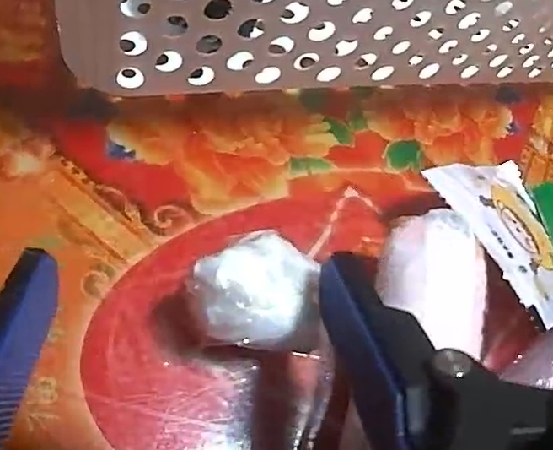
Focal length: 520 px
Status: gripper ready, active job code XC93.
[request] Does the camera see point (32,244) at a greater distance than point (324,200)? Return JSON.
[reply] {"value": false}
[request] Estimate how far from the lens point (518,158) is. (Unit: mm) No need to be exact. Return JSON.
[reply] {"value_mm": 214}
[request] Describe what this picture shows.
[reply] A gripper with blue-edged jaws is over a red and orange floral surface that holds a shiny pale wad, some wrapped items and a basket with holes in it.
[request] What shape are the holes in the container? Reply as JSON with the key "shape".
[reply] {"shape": "round"}
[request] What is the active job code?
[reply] XC93
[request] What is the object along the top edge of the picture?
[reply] A pale basket with holes
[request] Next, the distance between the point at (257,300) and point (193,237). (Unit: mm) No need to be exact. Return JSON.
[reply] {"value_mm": 43}
